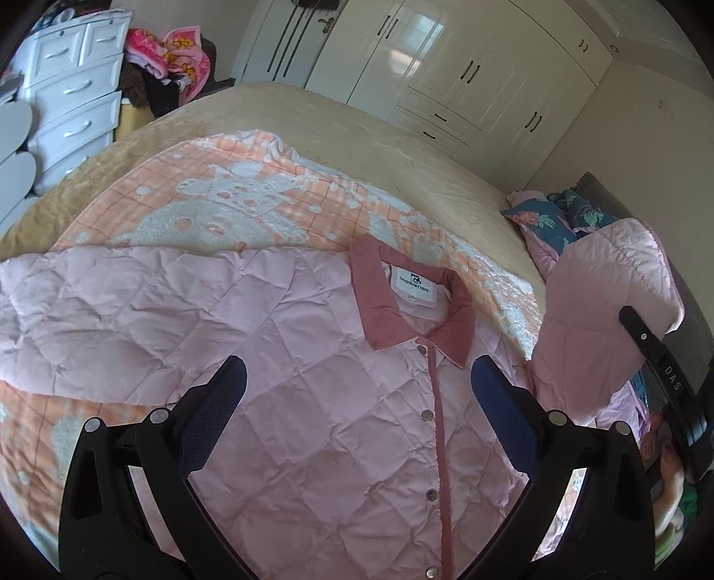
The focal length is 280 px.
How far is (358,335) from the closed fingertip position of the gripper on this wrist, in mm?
200

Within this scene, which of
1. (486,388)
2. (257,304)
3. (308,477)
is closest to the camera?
(486,388)

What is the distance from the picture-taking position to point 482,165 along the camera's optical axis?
2.346 meters

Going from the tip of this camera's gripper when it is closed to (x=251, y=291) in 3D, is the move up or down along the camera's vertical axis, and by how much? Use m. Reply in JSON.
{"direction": "up", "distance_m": 0.027}

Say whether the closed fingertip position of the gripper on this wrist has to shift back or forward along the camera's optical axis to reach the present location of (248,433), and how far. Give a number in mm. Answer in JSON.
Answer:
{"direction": "forward", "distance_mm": 67}

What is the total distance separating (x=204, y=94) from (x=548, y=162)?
318.7cm

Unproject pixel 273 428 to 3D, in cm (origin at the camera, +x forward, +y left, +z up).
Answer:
(21.2, 7.4, -12.7)

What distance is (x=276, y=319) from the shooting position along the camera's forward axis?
285mm

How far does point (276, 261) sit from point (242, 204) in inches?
6.06

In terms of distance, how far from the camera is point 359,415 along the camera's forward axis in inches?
10.33

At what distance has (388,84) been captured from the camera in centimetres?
189.5

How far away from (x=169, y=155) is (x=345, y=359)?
491mm

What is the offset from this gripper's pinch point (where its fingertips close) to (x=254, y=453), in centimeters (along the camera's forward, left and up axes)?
(5.8, 8.6, -10.8)

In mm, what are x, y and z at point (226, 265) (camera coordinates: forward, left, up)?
(289, 149, 22)

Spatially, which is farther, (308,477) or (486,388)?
(308,477)

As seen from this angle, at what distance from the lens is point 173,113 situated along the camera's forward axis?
52.7cm

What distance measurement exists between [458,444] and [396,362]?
0.137 metres

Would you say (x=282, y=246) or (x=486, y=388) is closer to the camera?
(x=486, y=388)

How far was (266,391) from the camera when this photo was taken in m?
0.231

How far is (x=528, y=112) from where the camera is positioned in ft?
6.080

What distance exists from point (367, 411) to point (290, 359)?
0.098 m

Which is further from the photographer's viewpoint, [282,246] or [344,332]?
[282,246]

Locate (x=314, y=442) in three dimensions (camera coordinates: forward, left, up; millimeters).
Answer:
(222, 39, -146)

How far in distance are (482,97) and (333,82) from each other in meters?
1.330

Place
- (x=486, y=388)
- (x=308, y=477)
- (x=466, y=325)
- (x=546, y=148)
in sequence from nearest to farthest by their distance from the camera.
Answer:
(x=486, y=388) → (x=308, y=477) → (x=466, y=325) → (x=546, y=148)

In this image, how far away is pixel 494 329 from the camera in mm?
456

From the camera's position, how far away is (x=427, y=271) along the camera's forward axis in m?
0.473
